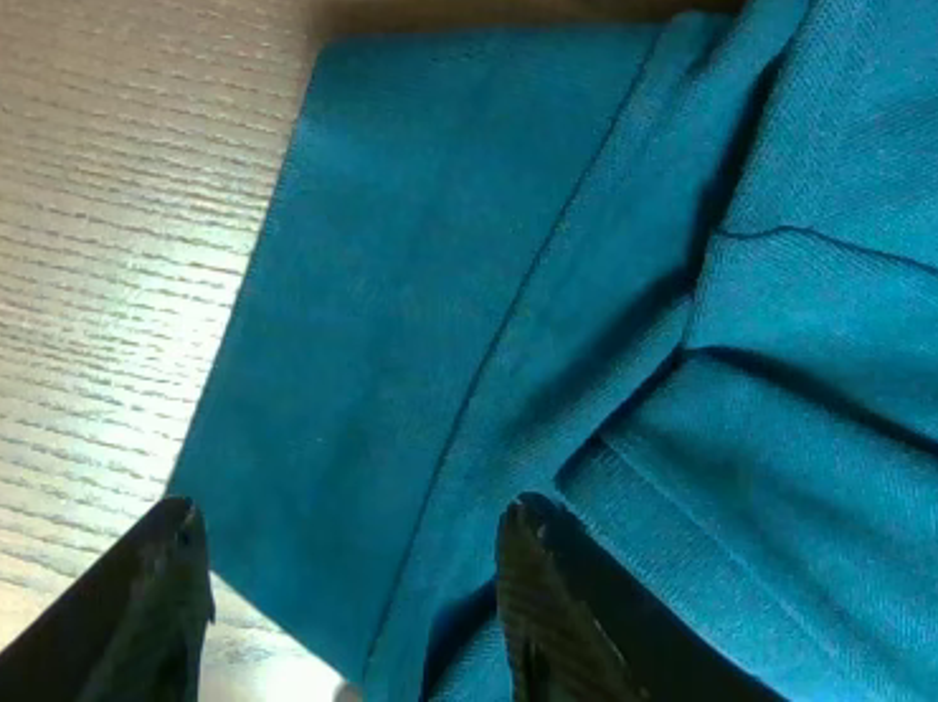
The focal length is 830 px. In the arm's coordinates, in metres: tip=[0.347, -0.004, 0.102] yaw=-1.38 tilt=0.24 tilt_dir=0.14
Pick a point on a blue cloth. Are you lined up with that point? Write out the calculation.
Blue cloth: at (804, 171)
Where the gripper would land: (344, 292)
Error right in the picture: about 0.106 m
Error up in the picture: about 0.031 m
Picture right, in the arm's axes = (cos(yaw), sin(yaw)) = (cos(-1.38), sin(-1.38)) = (0.190, -0.982)
Picture up, in the arm's axes = (-sin(yaw), cos(yaw)) = (0.982, 0.190)
Move = error right * picture right + error up * picture up = 0.106 * (0.190, -0.982) + 0.031 * (0.982, 0.190) = (0.051, -0.098) m
Target = tip + move = (0.347, -0.004) + (0.051, -0.098) = (0.398, -0.102) m
Distance to move = sqrt(0.051^2 + (-0.098)^2) = 0.110 m
Lined up (within 0.02 m)? 0.110 >= 0.02, so no
